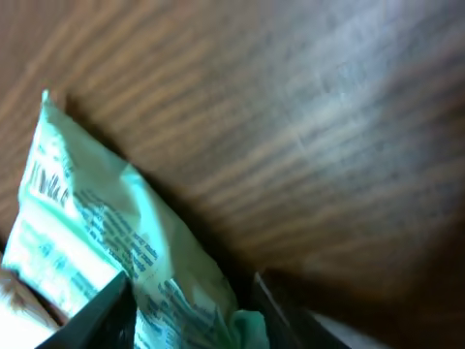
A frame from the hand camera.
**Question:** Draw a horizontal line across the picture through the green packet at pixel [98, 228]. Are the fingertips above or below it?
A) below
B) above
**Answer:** A

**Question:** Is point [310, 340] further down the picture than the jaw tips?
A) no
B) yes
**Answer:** B

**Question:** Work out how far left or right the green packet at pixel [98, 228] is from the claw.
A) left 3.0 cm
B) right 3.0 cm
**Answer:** A

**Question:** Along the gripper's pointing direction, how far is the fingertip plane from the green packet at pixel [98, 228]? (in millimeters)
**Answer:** 11 mm.

